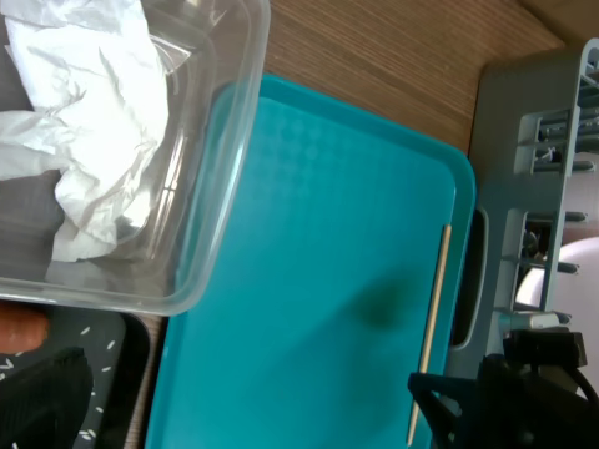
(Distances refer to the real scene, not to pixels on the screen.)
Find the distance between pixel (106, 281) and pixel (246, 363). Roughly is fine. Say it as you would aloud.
fourteen centimetres
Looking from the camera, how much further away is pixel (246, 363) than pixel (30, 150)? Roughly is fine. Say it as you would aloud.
ten centimetres
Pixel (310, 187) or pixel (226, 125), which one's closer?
pixel (226, 125)
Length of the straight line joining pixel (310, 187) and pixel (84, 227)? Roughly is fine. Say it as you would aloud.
nineteen centimetres
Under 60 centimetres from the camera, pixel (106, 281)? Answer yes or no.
yes
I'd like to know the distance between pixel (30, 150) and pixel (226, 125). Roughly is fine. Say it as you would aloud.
twelve centimetres
